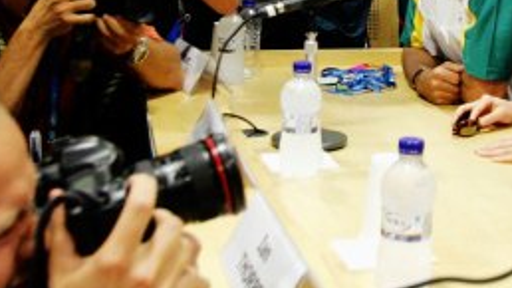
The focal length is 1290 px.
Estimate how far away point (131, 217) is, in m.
1.18
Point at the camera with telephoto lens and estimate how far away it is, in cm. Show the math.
Position in the image: (108, 177)
Opposite edges: (38, 189), (243, 177)
Size in pixels = √((243 - 38)² + (189 - 177)²) = 205 px
Real size ≈ 19.9 cm
Distance = focal length · real size / size in pixels = 1290 · 19.9 / 205 = 125.2 cm
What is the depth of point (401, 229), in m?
1.48
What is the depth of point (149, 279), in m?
1.18
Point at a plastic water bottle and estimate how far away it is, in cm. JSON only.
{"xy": [405, 221], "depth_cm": 147.7}
